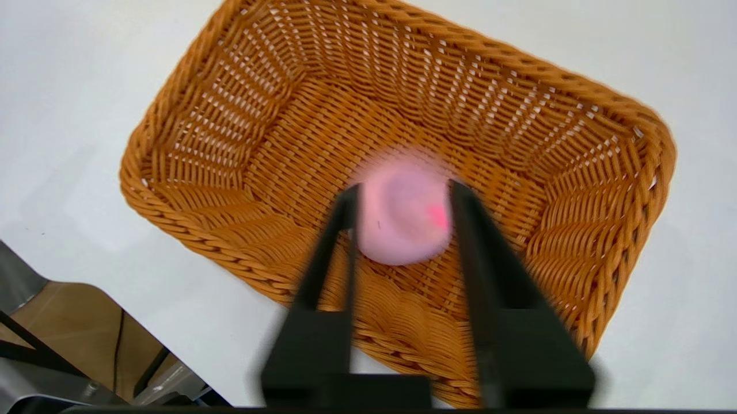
How far is the point at (236, 101) from the basket at (190, 115), in millimetres?
~41 mm
Looking at this photo, what's the depth of the point at (394, 137), in millimetres?
~311 mm
How far does the camera sit from the basket at (190, 115), in millimetres?
~251 mm
Which is at a greater distance from the camera, the point at (405, 65) or the point at (7, 238)?
the point at (7, 238)
Which object lies further away from the lens, the point at (114, 142) or the point at (619, 340)?
the point at (114, 142)
